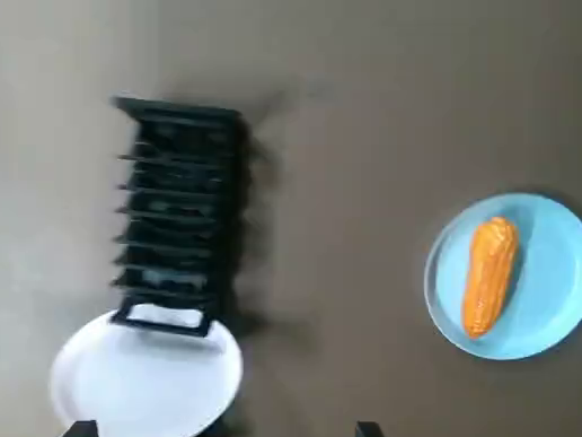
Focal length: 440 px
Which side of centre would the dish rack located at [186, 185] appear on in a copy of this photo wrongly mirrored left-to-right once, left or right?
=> right
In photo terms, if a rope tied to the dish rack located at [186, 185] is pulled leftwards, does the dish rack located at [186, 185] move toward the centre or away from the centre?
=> away from the centre
